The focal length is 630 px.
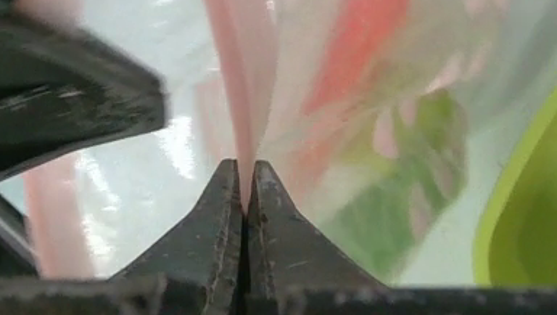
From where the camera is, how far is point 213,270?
0.083 metres

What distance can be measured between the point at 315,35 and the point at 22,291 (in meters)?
0.322

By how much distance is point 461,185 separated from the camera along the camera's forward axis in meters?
0.429

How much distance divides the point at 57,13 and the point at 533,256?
1.159ft

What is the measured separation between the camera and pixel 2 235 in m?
0.496

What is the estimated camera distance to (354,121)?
34.8 centimetres

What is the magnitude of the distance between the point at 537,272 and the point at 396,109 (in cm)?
15.1

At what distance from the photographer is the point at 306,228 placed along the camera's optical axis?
0.329 ft

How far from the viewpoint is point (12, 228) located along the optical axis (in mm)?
497

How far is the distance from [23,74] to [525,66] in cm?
35.6

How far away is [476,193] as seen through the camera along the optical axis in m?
0.427

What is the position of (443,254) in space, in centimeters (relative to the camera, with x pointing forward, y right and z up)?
(42.9, 10.9, -6.4)

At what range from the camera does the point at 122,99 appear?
172 mm

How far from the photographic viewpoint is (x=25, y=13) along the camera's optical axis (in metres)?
0.150

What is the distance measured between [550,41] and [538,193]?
0.335 feet

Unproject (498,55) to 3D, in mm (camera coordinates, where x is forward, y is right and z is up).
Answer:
(428, 149, 70)

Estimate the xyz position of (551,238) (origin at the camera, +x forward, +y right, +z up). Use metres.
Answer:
(0.413, 0.174, -0.051)
